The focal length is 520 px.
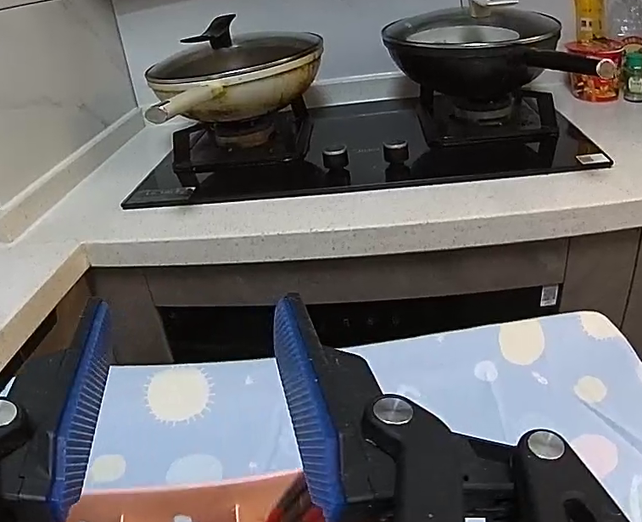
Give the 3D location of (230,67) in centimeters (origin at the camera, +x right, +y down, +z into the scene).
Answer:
(-13.7, -30.5, 78.4)

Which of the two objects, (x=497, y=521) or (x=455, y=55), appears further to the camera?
(x=455, y=55)

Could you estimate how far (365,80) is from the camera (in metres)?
1.120

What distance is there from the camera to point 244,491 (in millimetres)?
259

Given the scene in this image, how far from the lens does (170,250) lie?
689mm

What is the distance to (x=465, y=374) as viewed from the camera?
0.493 meters

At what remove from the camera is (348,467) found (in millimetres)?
77

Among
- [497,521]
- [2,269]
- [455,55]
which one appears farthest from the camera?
[455,55]

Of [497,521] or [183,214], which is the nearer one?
[497,521]

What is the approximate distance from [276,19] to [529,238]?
0.753 meters

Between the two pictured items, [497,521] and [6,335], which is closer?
[497,521]

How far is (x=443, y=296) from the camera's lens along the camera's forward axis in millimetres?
709

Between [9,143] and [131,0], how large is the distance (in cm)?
54.5

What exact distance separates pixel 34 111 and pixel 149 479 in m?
0.679

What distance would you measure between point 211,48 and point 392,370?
63.2 centimetres

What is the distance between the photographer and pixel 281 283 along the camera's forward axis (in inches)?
27.96

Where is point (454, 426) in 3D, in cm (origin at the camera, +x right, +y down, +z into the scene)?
(12.3, 14.7, 44.5)

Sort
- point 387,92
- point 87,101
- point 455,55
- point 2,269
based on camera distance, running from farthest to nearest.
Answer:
point 387,92 → point 87,101 → point 455,55 → point 2,269

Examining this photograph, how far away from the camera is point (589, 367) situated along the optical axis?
0.476 m

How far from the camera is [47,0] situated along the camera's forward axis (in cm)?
79.7

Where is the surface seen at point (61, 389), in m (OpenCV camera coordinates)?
(-0.044, 0.024, 0.084)

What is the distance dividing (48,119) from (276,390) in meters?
0.675

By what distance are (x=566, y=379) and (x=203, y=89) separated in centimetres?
63.0
